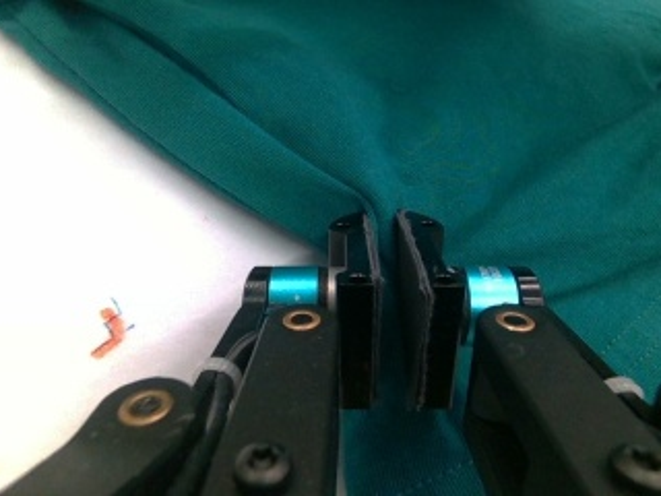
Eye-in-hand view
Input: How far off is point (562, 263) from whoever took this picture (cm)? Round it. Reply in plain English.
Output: Seen from the camera, point (562, 263) lies at a depth of 10 cm.
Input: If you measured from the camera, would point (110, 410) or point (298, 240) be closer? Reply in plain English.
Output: Point (110, 410) and point (298, 240) differ in depth, and the closer of them is point (110, 410).
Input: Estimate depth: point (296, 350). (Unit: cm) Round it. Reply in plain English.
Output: The depth at point (296, 350) is 6 cm.
